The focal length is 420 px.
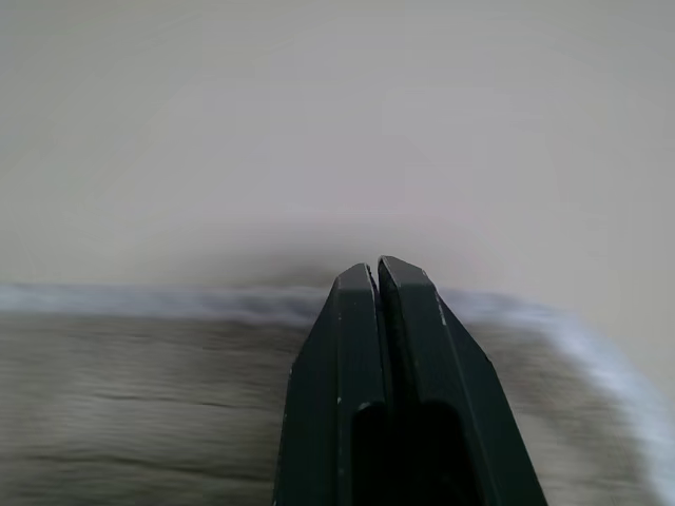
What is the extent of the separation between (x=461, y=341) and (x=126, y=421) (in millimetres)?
74

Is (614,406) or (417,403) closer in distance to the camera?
(417,403)

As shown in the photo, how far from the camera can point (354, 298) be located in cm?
7.5

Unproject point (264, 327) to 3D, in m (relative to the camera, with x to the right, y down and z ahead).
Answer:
(-0.017, 0.018, 0.100)

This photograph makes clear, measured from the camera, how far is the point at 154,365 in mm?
96

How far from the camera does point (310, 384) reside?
63mm

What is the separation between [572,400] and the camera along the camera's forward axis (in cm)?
8.4

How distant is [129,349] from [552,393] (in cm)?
9.5

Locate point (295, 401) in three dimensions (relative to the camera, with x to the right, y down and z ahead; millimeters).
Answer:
(-6, 22, 61)

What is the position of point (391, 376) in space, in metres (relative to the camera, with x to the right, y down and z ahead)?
(0.010, 0.020, 0.069)

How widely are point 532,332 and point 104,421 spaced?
0.317ft

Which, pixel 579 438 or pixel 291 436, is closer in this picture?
pixel 291 436

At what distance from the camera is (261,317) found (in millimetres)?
101

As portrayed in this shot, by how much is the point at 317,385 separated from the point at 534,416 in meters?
0.052

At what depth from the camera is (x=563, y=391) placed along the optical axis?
0.279ft

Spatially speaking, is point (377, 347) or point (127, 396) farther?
point (127, 396)

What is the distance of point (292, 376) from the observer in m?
0.064

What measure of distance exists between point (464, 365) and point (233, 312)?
0.058 meters

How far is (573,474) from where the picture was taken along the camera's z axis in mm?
80

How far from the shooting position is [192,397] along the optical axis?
92 millimetres

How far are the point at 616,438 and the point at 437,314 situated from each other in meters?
0.047
